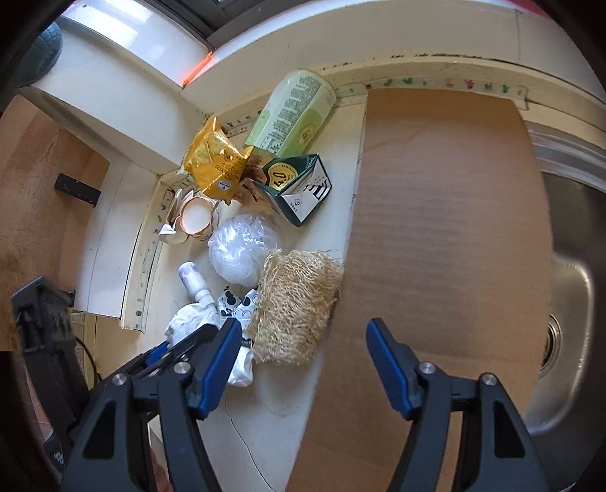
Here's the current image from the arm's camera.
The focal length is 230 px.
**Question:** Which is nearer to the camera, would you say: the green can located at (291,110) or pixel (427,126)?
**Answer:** pixel (427,126)

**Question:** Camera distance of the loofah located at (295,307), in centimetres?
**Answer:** 14.1

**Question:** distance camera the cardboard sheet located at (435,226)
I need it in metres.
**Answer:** 0.142

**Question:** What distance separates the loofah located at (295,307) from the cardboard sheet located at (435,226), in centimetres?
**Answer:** 10.9

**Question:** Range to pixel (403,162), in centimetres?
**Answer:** 16.3

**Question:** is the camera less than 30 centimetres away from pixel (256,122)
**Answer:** Yes

